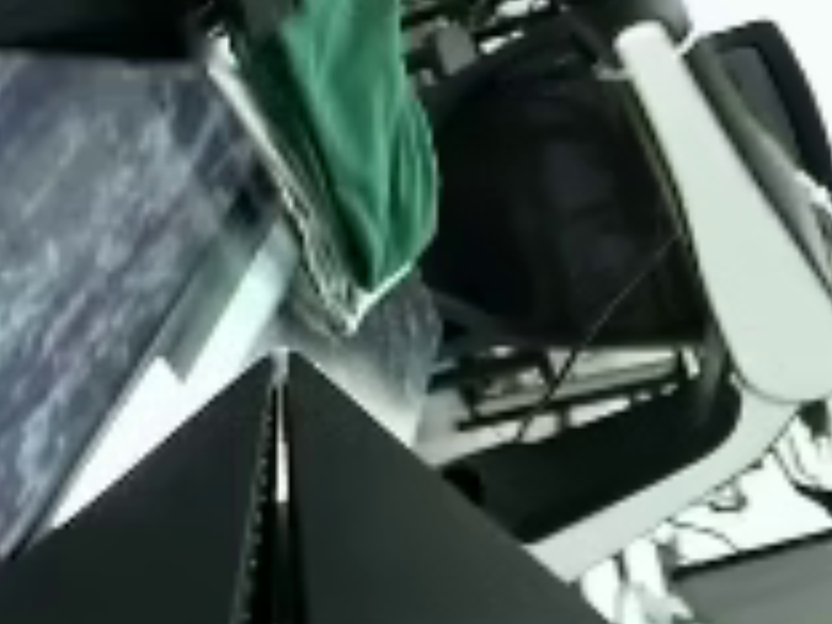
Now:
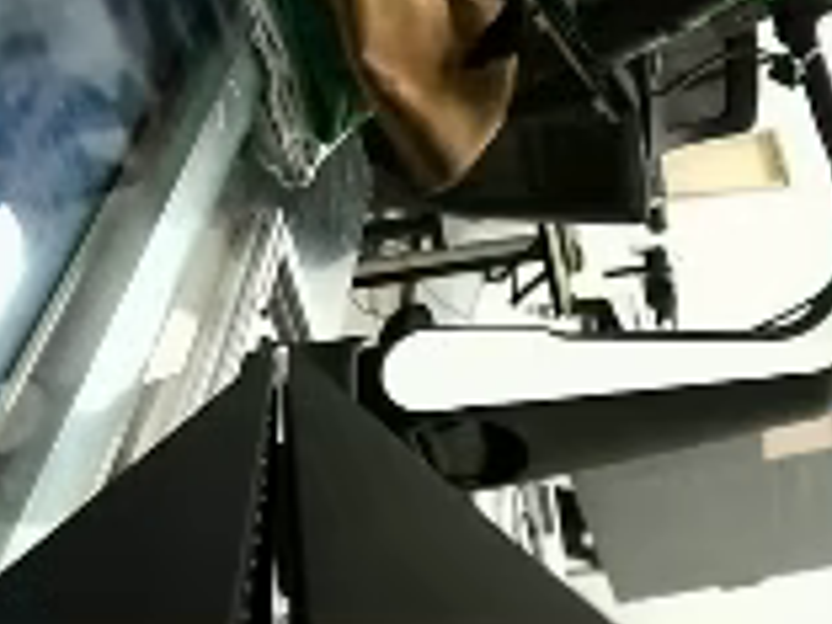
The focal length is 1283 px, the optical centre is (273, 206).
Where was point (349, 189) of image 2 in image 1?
[413, 340]
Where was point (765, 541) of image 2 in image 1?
out of view
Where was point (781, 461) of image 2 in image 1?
out of view
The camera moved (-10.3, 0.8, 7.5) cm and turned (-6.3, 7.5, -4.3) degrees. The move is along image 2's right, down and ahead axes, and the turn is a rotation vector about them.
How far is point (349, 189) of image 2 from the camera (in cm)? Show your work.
In image 1: (413, 340)
Lens distortion: small
With the camera's turn undone = (413, 340) rotated by (6.3, -7.5, 4.3) degrees = (239, 202)
Disparity in x = 239 - 349 = -110 px
Pixels from centre = 239 - 273 = -34 px
Depth = (focal length * move right - pixels from centre * move ahead) / disparity = (1283 * (-10.3) - (-34) * 7.5) / (-110) = (-13214.9 - (-255)) / (-110) = -12959.9 / (-110) = 117.8 cm
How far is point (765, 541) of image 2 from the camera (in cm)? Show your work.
In image 1: out of view, so can't triangulate
Depth ~ 179.3 cm
